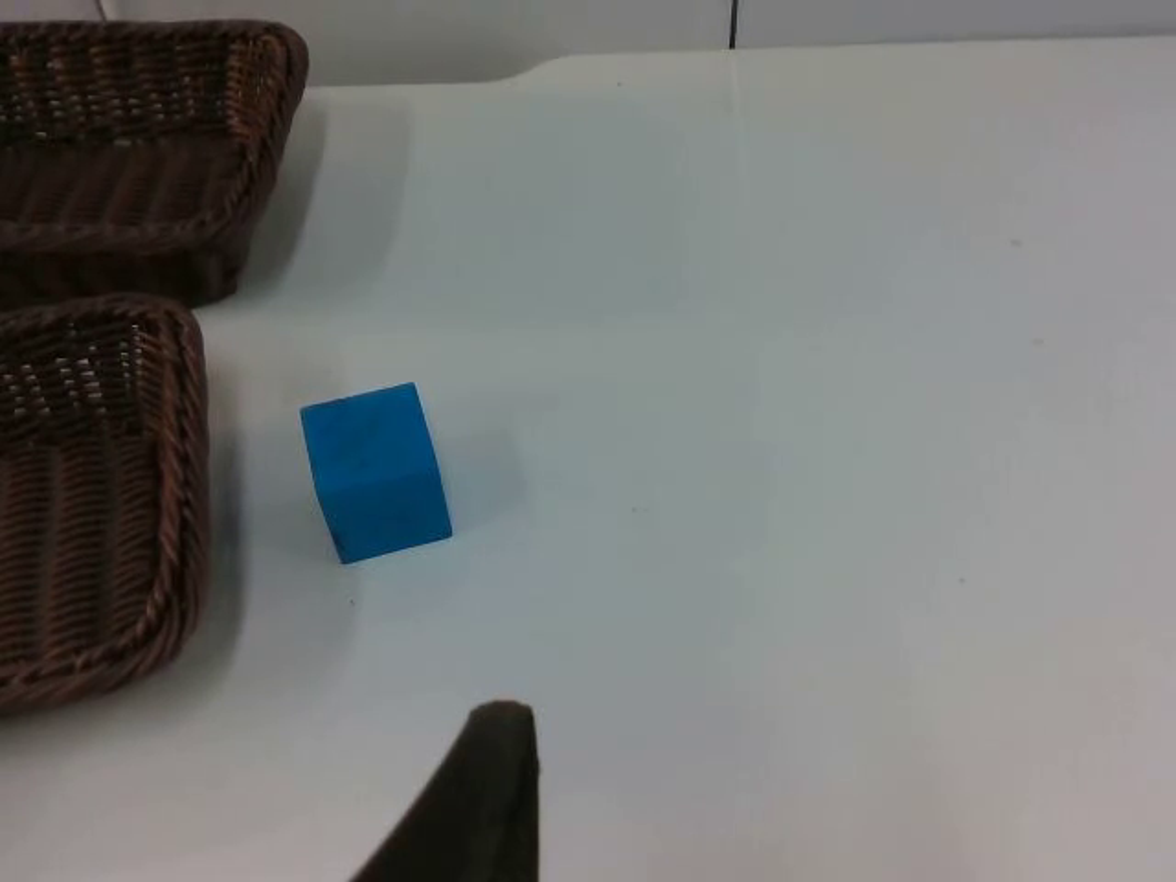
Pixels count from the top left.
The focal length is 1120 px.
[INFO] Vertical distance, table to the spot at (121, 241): 66 mm
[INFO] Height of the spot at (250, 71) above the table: 52 mm
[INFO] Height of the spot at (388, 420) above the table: 49 mm
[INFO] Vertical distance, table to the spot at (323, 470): 49 mm
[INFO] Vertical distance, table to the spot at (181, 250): 60 mm
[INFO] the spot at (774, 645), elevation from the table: 0 mm
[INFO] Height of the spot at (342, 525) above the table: 27 mm
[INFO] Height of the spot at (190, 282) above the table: 25 mm
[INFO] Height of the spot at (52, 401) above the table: 31 mm
